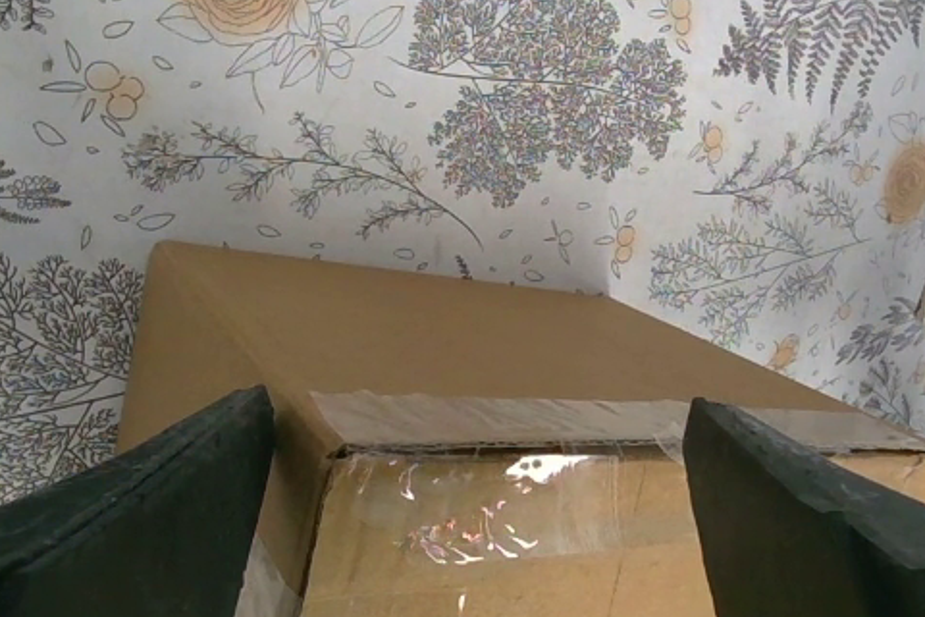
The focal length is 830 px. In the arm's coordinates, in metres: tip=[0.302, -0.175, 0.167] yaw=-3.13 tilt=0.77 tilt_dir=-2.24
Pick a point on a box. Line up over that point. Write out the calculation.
Box: pixel (444, 378)
Spot straight below the gripper: (413, 372)
Error right in the picture: about 0.011 m
Error up in the picture: about -0.006 m
Picture right, in the arm's axes = (cos(yaw), sin(yaw)) = (cos(-3.13), sin(-3.13)) = (-1.000, -0.012)
Picture up, in the arm's axes = (-sin(yaw), cos(yaw)) = (0.012, -1.000)
Move = error right * picture right + error up * picture up = 0.011 * (-1.000, -0.012) + (-0.006) * (0.012, -1.000) = (-0.011, 0.006) m
Target = tip + move = (0.302, -0.175) + (-0.011, 0.006) = (0.291, -0.169) m
Distance to move = sqrt((-0.011)^2 + 0.006^2) = 0.013 m
Lined up already (within 0.02 m)? 0.013 < 0.02, so yes
